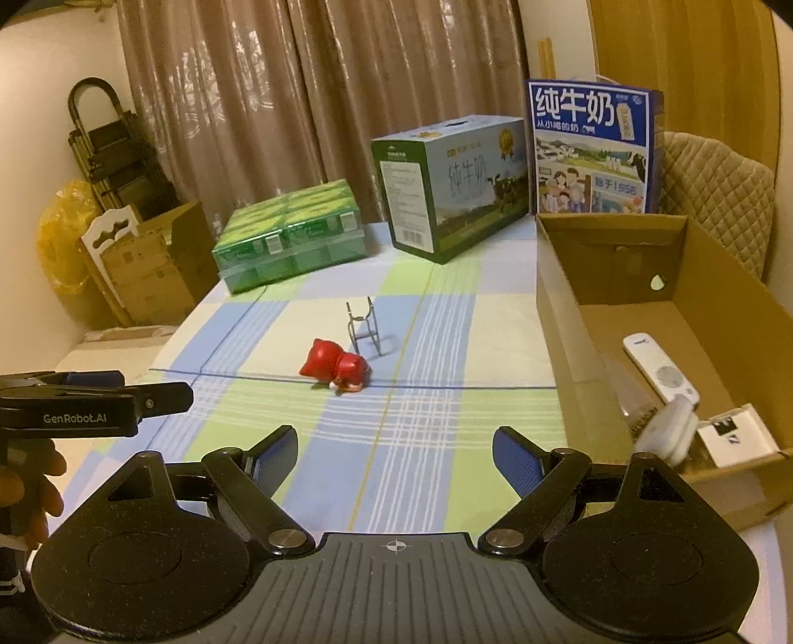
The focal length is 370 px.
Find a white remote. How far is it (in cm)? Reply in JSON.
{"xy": [656, 365], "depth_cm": 32.0}
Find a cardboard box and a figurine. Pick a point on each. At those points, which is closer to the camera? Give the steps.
Cardboard box: at (452, 180), depth ≈ 51.8 cm
Figurine: at (337, 367), depth ≈ 39.7 cm
Depths: 39.7 < 51.8
Answer: figurine
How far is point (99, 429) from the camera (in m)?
0.14
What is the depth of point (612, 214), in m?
0.35
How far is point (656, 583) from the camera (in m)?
0.04
